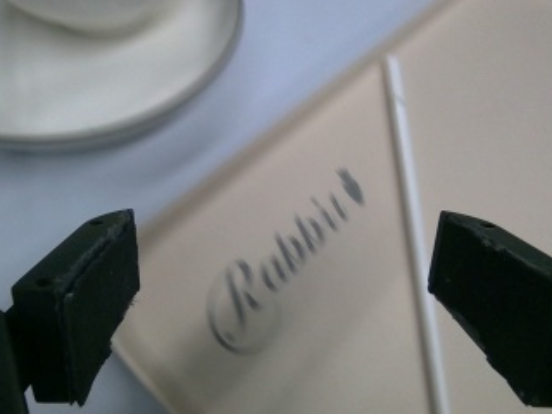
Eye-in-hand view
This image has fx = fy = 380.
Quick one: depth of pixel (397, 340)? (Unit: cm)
Roughly 16.3 cm.
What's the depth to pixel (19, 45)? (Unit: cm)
I'd estimate 19.2 cm.
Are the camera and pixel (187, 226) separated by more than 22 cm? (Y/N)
N
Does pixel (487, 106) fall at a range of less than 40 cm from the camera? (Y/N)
Y
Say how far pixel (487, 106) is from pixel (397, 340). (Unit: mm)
Around 157 mm, point to point.
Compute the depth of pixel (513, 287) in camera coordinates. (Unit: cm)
Estimated at 7.5 cm.
